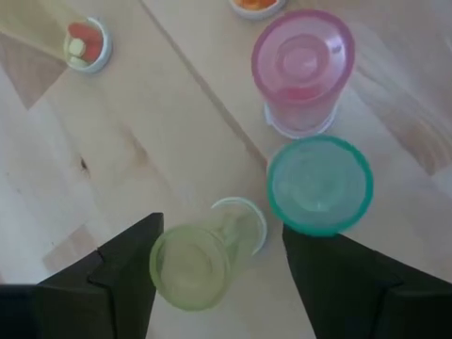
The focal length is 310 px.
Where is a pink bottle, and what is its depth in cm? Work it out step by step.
Position in the image: (303, 52)
Endpoints: (252, 54), (342, 88)
Size in pixels = √((342 − 252)² + (88 − 54)²) = 96 px
Actual size ≈ 2.2 cm
Depth = focal length × actual size / size in pixels = 310 × 2.2 / 96 = 7.1 cm
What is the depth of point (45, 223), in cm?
17.1
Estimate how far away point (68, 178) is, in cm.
16.6
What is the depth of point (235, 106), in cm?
13.5
